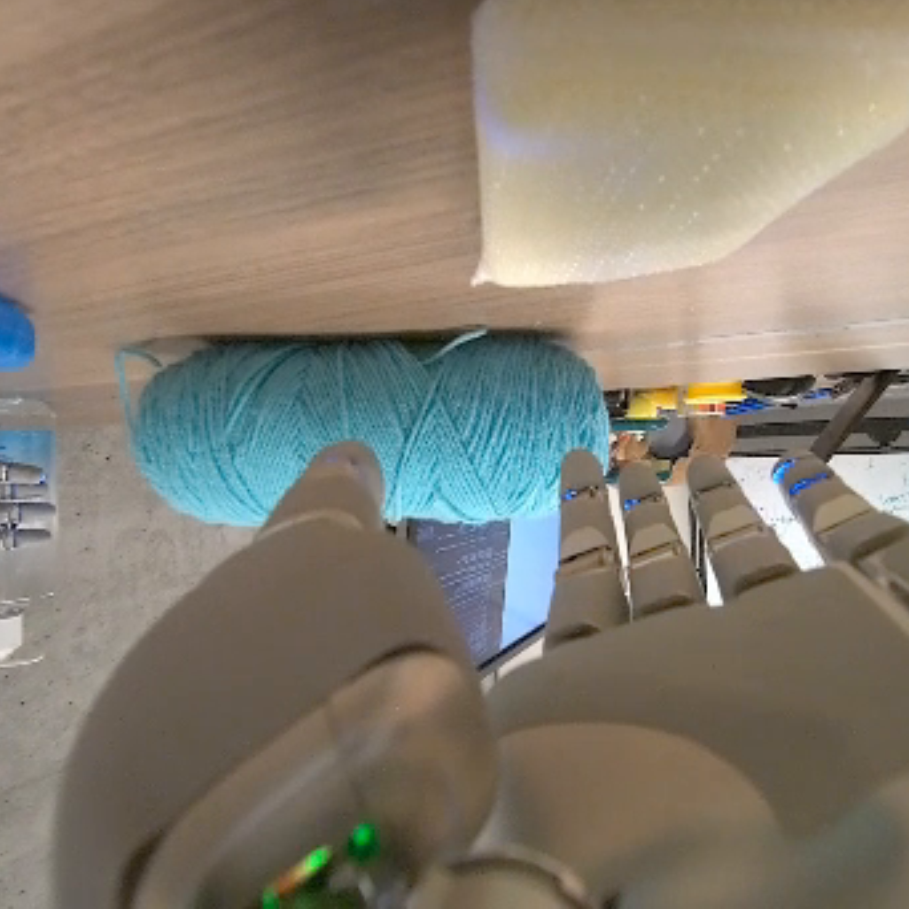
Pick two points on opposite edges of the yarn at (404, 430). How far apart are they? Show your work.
Actual size ≈ 26.6 cm
Edge pixels: (134, 437), (607, 426)
Size in pixels = √((607 - 134)² + (437 - 426)²) = 473 px
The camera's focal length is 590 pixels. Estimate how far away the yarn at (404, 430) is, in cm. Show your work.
Depth = focal length × actual size / size in pixels = 590 × 26.6 / 473 = 33.2 cm
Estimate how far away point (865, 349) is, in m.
0.45
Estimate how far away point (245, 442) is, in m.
0.31
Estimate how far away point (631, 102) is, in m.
0.10
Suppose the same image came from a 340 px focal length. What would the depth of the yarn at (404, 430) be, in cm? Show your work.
Depth = focal length × actual size / size in pixels = 340 × 26.6 / 473 = 19.1 cm
